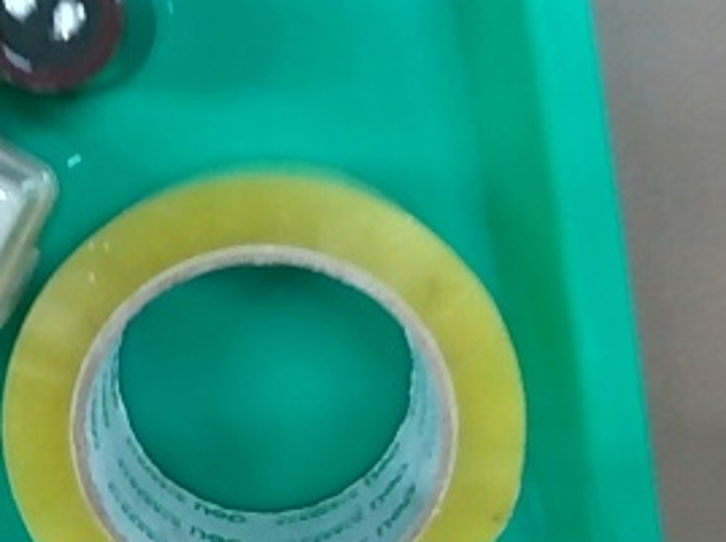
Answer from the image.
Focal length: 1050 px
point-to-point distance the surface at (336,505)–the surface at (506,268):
8cm
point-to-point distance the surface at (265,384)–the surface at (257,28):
9cm
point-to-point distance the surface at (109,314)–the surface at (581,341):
11cm
